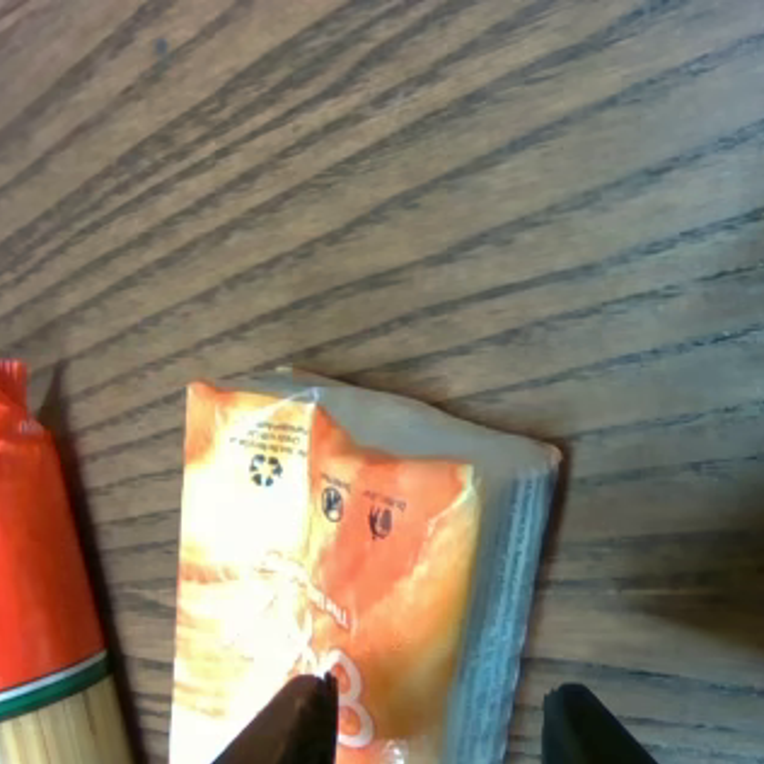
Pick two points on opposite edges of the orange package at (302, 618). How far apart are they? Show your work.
Physical size ~ 5.3 cm
Edge pixels: (179, 596), (515, 657)
Size in the image = sqrt((515 - 179)**2 + (657 - 596)**2) = 341 px
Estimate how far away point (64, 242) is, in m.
0.160
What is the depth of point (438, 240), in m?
0.117
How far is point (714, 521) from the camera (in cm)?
10.3
